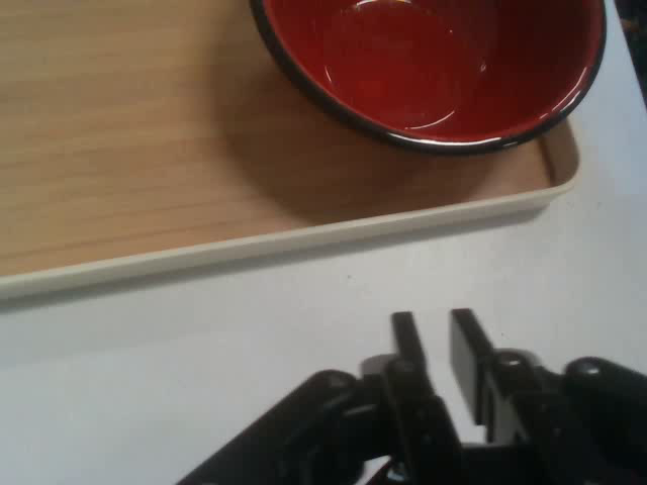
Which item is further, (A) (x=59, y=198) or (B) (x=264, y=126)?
(B) (x=264, y=126)

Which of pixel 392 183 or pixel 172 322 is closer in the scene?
pixel 172 322

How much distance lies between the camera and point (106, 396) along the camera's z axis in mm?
245

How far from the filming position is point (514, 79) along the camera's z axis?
0.293 metres

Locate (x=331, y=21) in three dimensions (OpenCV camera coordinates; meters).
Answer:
(0.003, -0.112, 0.311)

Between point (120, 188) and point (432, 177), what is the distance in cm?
14.6

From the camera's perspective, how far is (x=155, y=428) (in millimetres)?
244

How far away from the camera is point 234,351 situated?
25.9cm

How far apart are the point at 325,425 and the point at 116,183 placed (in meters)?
0.189

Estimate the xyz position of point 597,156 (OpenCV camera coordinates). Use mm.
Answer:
(142, -44, 320)

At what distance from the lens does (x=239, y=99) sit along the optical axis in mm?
295

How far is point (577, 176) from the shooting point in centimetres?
29.3

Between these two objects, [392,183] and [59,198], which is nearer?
[59,198]

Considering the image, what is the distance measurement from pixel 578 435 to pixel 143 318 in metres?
0.194

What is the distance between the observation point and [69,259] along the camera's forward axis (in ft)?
0.852

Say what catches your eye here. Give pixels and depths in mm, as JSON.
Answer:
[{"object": "red bowl", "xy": [435, 61], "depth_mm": 315}]

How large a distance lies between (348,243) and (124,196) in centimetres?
10.2

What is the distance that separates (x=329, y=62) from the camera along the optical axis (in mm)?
305
